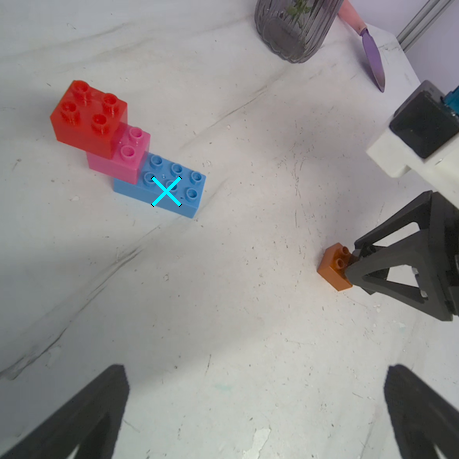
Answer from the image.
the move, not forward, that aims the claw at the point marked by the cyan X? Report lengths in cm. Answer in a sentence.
Aligning the claw with the point marked by the cyan X in the end effector's frame takes 7.1 cm left and 2.3 cm up.
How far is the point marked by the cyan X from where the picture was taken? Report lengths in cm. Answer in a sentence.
The depth of the point marked by the cyan X is 20.1 cm.
